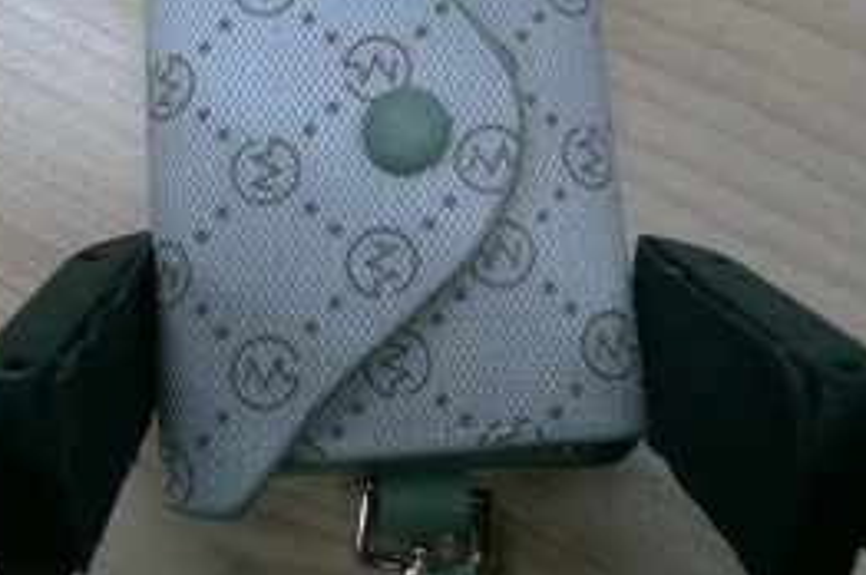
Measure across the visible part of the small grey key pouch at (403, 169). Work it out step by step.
Actual size ≈ 5.6 cm
Endpoints: (154, 178), (610, 162)
Apparent size = √((610 - 154)² + (178 - 162)²) = 456 px
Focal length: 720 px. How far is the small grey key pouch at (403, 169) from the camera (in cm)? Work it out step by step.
Distance = focal length × actual size / apparent size = 720 × 5.6 / 456 = 8.8 cm
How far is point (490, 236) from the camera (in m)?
0.086
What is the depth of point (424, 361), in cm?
8.7
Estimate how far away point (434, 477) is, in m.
0.093
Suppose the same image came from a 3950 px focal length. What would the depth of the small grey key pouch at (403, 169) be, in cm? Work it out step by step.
Distance = focal length × actual size / apparent size = 3950 × 5.6 / 456 = 48.5 cm
